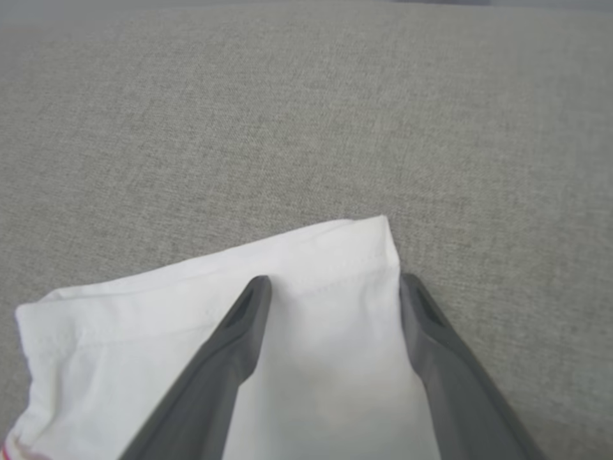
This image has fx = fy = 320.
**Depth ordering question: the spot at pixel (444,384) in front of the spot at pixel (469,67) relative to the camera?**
yes

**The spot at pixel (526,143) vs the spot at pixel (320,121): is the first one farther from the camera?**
no

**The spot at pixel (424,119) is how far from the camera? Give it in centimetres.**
12.0

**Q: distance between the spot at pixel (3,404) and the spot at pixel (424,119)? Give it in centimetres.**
19.8

